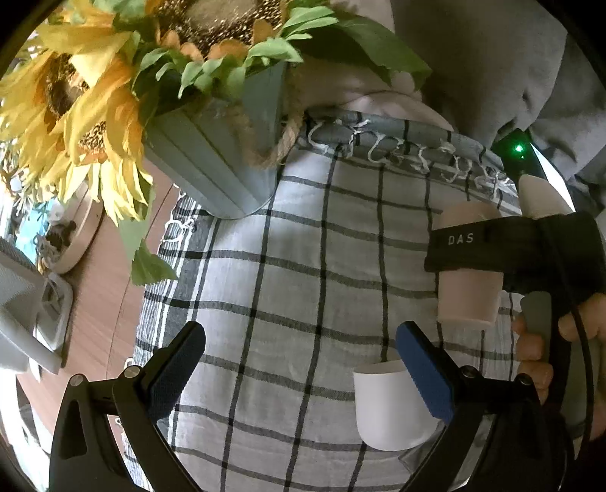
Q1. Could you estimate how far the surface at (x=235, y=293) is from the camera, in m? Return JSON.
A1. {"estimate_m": 0.213}

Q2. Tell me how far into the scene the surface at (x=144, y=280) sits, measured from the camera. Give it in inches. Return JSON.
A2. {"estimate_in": 4.8}

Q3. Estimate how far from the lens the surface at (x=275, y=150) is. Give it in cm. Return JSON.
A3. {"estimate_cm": 17.2}

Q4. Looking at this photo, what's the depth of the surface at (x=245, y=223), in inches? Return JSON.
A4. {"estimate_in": 9.6}

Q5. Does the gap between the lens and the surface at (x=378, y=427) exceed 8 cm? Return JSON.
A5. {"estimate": true}

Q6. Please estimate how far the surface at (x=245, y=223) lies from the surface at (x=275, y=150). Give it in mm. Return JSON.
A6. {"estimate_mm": 95}

